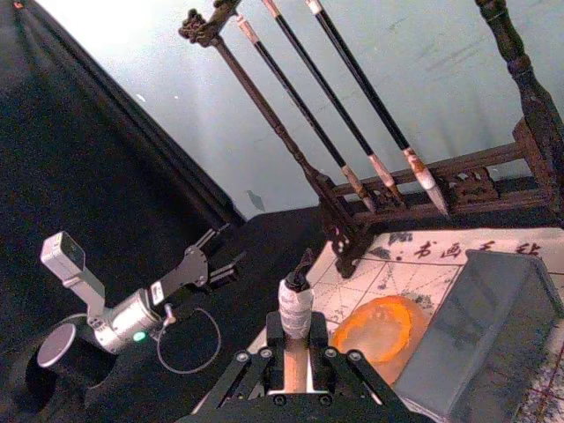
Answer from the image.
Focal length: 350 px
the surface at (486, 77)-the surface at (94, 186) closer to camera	the surface at (486, 77)
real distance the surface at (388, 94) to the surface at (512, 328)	31.4 cm
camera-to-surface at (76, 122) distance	90.9 cm
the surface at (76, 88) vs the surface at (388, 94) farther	the surface at (76, 88)
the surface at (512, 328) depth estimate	21.4 cm
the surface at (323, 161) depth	61.9 cm
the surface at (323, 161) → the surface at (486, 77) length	30.5 cm
